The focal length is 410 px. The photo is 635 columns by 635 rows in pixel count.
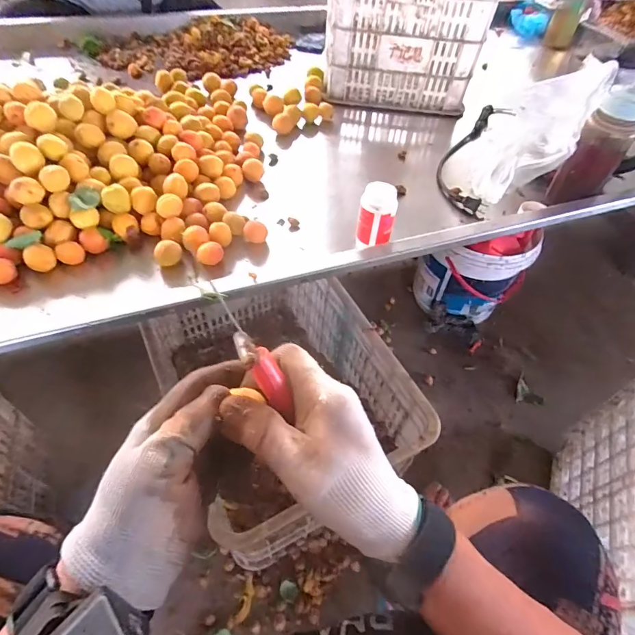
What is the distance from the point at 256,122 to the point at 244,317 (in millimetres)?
440

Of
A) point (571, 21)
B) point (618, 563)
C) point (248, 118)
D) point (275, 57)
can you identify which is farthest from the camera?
point (571, 21)

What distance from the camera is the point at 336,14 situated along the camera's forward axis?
2.637ft

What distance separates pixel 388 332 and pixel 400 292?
0.146 meters

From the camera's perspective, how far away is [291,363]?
0.264 meters

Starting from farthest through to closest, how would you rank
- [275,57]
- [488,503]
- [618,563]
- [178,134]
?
[275,57] > [178,134] > [618,563] > [488,503]

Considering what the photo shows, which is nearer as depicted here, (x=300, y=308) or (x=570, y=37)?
(x=300, y=308)

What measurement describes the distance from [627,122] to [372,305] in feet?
2.013

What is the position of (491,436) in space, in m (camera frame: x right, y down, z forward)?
(0.368, 0.251, 0.865)

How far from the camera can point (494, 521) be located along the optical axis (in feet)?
1.200

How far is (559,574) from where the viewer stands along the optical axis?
0.327 metres

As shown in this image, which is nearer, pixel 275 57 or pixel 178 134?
pixel 178 134

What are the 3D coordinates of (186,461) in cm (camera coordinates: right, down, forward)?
(-7.3, 8.1, 22.9)

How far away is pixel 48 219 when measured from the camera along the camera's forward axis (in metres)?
0.594

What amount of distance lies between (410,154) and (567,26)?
648 millimetres

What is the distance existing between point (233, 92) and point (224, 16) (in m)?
0.326

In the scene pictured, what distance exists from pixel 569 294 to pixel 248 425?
1022mm

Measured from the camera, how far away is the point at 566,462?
76.3cm

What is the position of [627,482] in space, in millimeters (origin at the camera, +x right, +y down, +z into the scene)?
(438, 233, 580)

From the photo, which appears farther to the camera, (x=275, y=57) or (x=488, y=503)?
(x=275, y=57)

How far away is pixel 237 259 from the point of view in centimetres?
65.2

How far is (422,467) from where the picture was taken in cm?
83.6

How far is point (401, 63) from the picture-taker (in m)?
0.863
